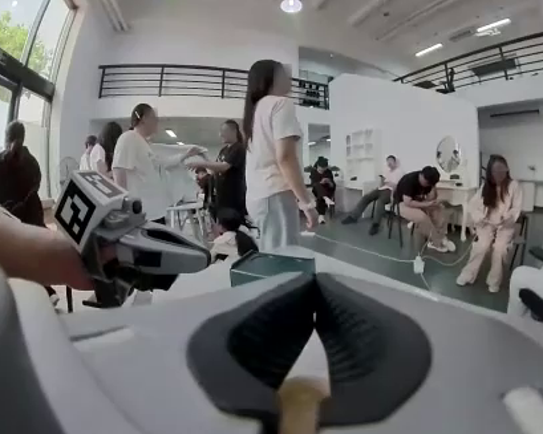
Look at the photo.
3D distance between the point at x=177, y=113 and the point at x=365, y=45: 278.3 inches
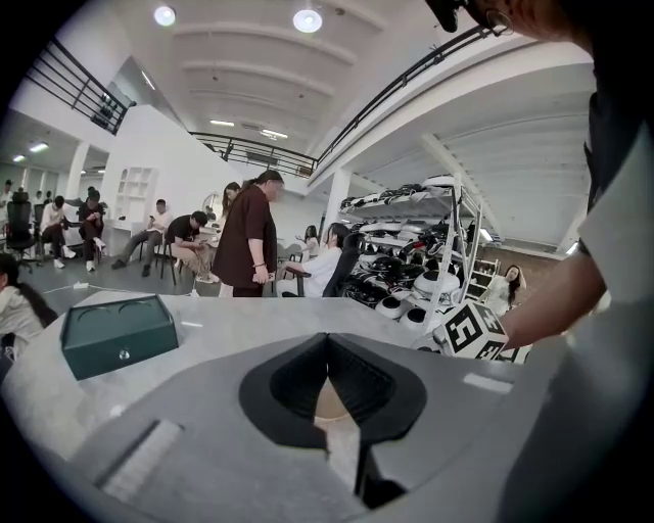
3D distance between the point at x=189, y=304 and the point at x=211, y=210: 134.1 inches
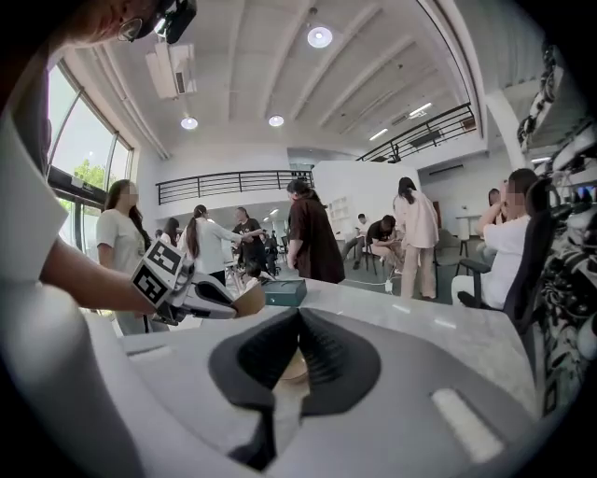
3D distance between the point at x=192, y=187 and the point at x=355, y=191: 233.4 inches
